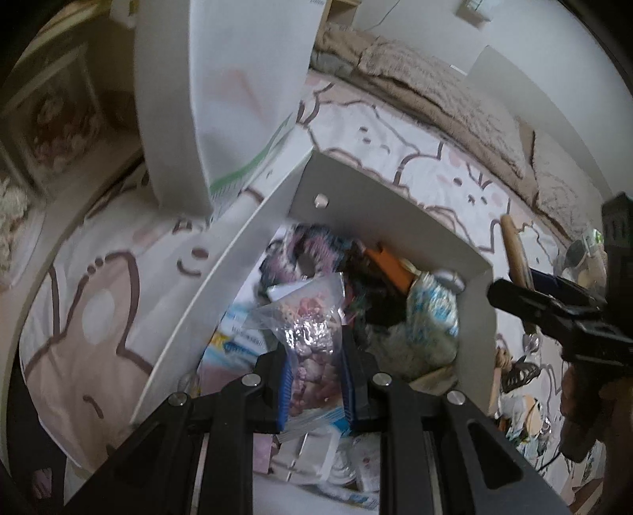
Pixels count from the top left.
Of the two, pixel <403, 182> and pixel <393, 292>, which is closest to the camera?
pixel <393, 292>
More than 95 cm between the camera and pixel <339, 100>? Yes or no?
no
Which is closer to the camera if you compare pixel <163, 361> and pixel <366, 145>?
pixel <163, 361>
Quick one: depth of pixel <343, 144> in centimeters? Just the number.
41.8
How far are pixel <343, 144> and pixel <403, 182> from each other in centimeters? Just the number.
13.5
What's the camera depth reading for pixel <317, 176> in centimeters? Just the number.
25.4
